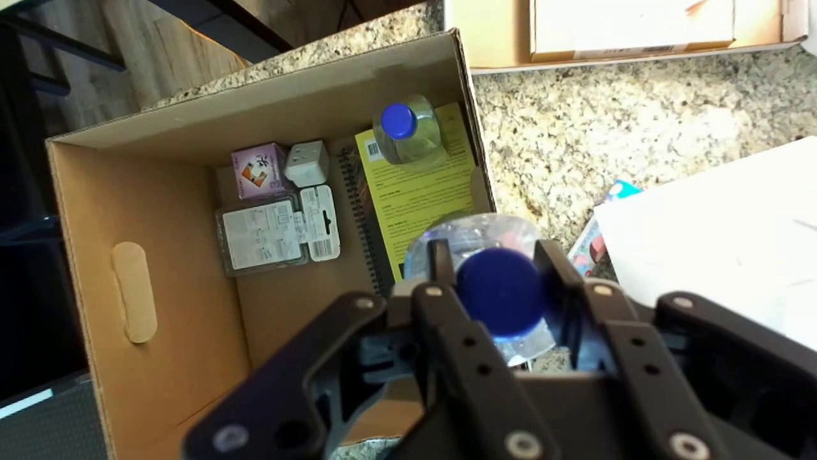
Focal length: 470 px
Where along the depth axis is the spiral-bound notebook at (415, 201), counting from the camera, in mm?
It's 591 mm away.

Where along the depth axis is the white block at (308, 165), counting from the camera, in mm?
It's 593 mm away.

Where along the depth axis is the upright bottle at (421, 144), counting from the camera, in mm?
It's 443 mm away.

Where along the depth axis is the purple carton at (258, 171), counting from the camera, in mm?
It's 595 mm away.

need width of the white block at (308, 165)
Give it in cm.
Roughly 5.8 cm.

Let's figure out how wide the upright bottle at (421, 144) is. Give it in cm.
6.3 cm

